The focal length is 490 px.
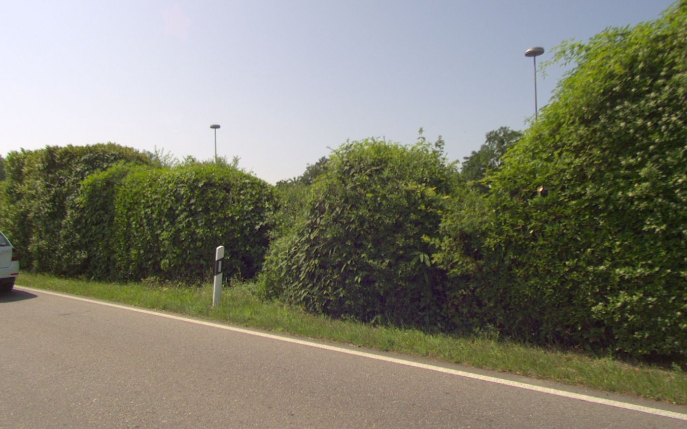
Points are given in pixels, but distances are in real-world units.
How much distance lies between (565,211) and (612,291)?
881 millimetres

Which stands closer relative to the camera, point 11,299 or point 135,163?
point 11,299

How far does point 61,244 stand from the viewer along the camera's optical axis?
11889 millimetres

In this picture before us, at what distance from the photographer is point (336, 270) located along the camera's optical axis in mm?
7025

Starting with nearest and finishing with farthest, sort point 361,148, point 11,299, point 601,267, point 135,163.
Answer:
point 601,267 → point 361,148 → point 11,299 → point 135,163

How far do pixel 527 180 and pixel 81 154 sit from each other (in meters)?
10.9

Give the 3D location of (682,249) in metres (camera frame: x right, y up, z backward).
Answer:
(3.05, -0.31, -4.72)

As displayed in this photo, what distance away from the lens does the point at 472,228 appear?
583 centimetres

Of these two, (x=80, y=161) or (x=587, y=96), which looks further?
(x=80, y=161)

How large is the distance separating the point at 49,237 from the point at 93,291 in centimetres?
329

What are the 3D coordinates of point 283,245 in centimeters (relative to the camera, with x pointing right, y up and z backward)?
(-110, -54, -872)

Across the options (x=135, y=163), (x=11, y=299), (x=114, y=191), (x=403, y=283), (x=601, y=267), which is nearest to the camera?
(x=601, y=267)

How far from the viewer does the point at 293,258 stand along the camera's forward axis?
7.91 meters

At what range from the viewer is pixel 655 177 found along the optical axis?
4.83 metres

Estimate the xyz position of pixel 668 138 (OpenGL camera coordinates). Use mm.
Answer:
(2935, 677, -4737)

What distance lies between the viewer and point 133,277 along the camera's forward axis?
35.5ft

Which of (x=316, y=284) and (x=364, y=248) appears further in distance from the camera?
(x=316, y=284)

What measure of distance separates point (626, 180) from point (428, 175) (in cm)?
232

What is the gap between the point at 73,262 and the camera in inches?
463

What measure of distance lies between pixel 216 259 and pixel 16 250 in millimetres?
3821

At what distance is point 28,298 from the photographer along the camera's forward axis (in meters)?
9.33

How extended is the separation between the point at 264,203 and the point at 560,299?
595cm

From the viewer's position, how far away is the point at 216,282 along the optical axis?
905 cm
